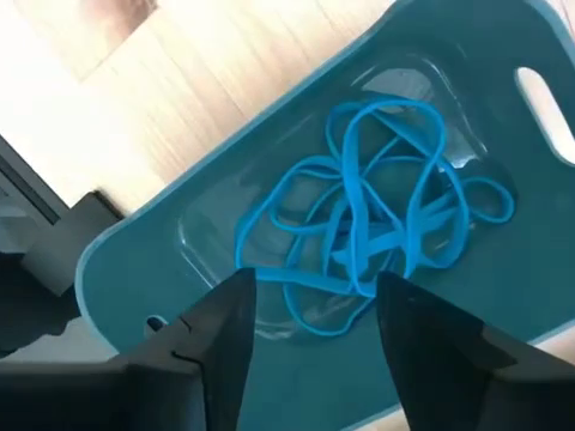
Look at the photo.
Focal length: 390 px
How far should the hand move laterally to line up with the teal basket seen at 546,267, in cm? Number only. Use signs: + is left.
-7.5
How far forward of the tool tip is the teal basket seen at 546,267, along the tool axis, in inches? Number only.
0.7
